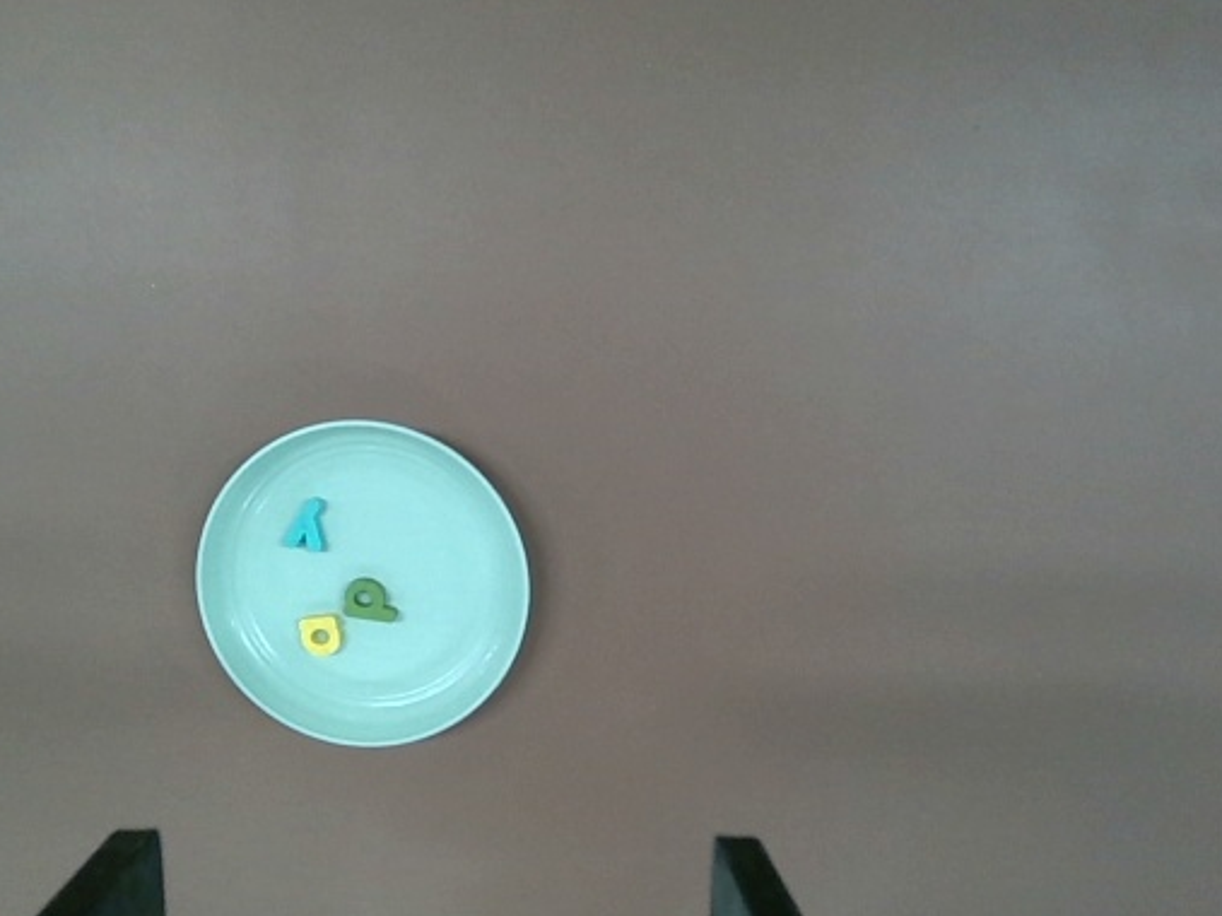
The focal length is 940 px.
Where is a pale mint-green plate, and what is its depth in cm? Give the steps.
Pixel: (451, 661)
Edge pixels: (198, 584), (529, 584)
Size in pixels = 529 - 198 = 331 px
Real size: about 19.9 cm
Distance = focal length * real size / size in pixels = 940 * 19.9 / 331 = 56.5 cm
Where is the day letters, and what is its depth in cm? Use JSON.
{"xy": [374, 603], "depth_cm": 56.8}
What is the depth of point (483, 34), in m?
0.513
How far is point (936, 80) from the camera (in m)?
0.501
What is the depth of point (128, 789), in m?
0.614
